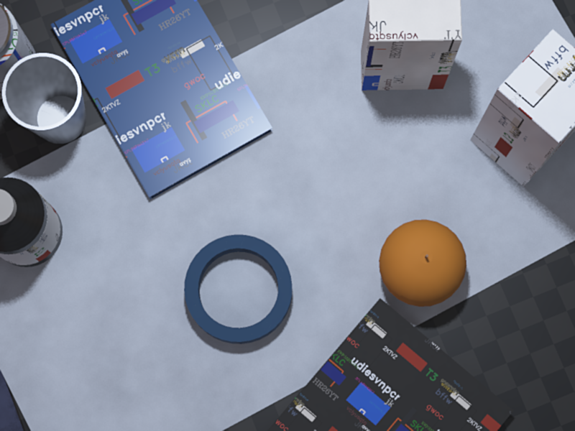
Tell me how far it is between point [249, 206] and the book at [162, 85].

~0.5 ft

What distance separates the box at [531, 110] from point [183, 78]?

~1.2 ft

For this image, determine the depth of point [166, 56].

~4.6 ft

What's the distance from my viewpoint to the book at [162, 85]?

~4.6 ft

Estimate how far from the lens the box at [531, 110] is.

~3.9 ft

